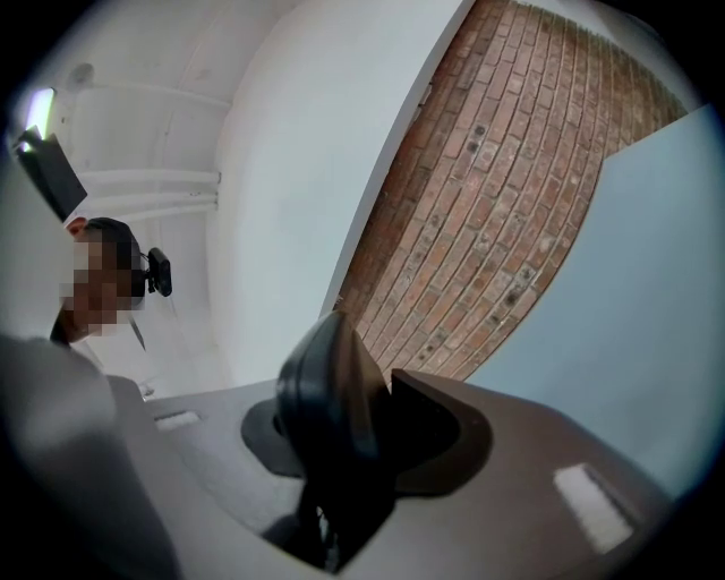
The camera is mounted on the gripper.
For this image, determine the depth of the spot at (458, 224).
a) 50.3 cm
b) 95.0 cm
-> a)
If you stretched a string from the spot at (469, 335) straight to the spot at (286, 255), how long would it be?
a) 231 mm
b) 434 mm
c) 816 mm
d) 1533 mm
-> c)
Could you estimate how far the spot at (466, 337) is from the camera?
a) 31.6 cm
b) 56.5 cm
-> b)
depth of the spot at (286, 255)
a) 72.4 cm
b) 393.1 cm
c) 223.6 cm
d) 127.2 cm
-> a)
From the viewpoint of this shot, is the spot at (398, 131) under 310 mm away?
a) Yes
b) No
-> b)
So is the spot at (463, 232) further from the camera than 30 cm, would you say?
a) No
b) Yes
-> b)
